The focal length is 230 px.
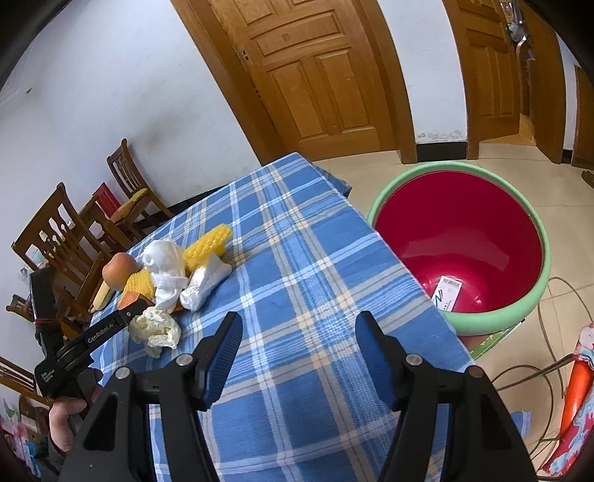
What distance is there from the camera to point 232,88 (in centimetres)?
98.7

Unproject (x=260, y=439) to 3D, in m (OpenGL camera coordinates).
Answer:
(-0.028, -0.135, -0.129)

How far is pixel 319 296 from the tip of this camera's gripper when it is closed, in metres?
0.069

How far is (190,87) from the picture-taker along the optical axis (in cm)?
97.5

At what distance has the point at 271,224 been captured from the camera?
291 millimetres

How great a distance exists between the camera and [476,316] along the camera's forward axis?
138 mm

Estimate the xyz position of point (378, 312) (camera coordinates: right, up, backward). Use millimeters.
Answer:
(63, -43, -167)

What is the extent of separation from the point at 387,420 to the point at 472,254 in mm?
357

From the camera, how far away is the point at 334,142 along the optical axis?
55.19 inches

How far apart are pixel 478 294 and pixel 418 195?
0.243 m

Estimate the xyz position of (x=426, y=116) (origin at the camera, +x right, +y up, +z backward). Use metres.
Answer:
(0.701, 0.771, -0.923)

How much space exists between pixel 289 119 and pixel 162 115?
0.890m

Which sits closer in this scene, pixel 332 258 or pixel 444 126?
pixel 332 258

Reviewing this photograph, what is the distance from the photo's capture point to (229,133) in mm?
1235

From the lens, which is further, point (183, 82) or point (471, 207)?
point (183, 82)

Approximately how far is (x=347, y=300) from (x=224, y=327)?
0.113 metres

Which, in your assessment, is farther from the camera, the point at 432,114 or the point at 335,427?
the point at 432,114

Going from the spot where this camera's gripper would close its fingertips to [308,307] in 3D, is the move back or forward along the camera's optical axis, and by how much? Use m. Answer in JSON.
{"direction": "forward", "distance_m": 0.063}

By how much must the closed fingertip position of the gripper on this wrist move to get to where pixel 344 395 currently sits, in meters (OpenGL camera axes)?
(0.031, -0.058, -0.005)

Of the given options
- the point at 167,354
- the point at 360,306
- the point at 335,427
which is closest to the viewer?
the point at 335,427

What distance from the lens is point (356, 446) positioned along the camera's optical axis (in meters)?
0.107

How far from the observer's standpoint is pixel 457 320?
147mm

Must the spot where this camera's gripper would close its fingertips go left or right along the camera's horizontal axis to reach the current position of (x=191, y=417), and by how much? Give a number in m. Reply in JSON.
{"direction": "left", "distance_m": 0.032}

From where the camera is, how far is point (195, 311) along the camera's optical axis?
23.6 centimetres

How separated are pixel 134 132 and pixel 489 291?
210.9 cm

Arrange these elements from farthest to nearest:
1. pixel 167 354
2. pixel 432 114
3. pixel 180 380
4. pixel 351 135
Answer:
1. pixel 351 135
2. pixel 432 114
3. pixel 167 354
4. pixel 180 380

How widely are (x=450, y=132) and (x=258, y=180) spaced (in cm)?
123.6
